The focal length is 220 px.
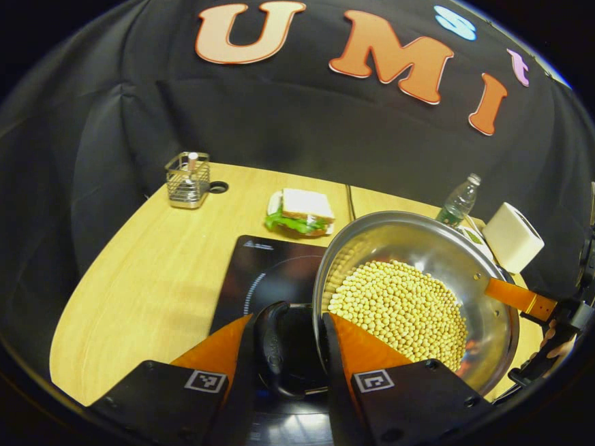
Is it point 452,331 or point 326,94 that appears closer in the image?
point 452,331

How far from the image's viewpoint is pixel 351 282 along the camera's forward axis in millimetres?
218

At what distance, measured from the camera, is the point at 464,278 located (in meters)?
0.225

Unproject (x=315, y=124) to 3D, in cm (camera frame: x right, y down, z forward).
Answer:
(5.6, -32.4, 57.0)

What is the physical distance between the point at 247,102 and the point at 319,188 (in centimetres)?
36.8

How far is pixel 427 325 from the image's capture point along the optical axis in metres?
0.186

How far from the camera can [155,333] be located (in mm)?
197

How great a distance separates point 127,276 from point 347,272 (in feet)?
1.031

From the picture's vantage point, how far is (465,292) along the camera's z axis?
0.715 feet

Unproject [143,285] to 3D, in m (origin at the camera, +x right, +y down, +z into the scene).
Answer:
(-0.224, 0.105, 0.248)

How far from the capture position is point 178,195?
0.398 m

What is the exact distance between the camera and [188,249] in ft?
1.099

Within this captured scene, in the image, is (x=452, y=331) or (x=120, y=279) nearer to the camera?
(x=452, y=331)

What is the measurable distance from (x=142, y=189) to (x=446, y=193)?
107.3cm

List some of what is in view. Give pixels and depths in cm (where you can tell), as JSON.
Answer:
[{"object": "black glass induction cooktop", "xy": [262, 275]}, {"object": "round stainless steel pot", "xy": [432, 238], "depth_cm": 24.7}, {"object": "sandwich", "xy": [299, 211], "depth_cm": 42.9}]

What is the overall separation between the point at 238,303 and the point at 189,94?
0.682 m

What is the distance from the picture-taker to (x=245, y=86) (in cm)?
50.4

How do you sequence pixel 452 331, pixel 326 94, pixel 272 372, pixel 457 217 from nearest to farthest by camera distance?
1. pixel 272 372
2. pixel 452 331
3. pixel 457 217
4. pixel 326 94
